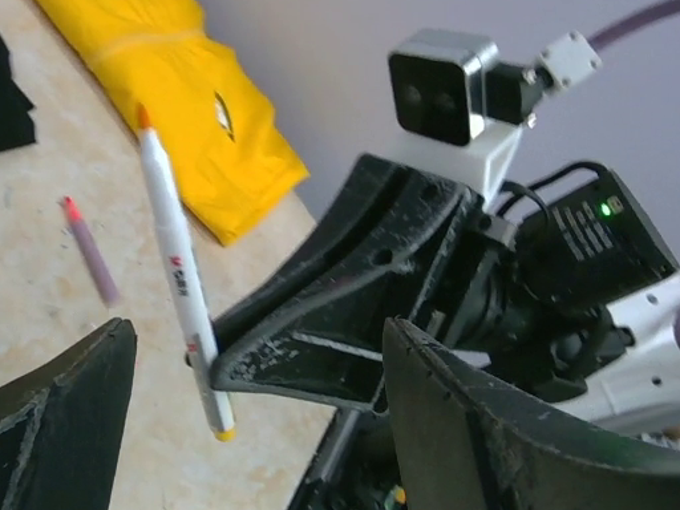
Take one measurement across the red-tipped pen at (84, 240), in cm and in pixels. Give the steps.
True size ≈ 10.4 cm
Edge pixels: (64, 197), (114, 304)
Size in pixels = √((114 − 64)² + (304 − 197)²) = 118 px
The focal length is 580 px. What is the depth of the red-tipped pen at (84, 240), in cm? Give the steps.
Distance from the camera = focal length × true size ÷ size in pixels = 580 × 10.4 ÷ 118 = 51.1 cm
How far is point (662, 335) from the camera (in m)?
0.35
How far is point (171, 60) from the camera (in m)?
0.66
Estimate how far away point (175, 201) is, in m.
0.17
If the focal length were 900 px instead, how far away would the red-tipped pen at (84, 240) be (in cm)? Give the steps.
Distance from the camera = focal length × true size ÷ size in pixels = 900 × 10.4 ÷ 118 = 79.3 cm
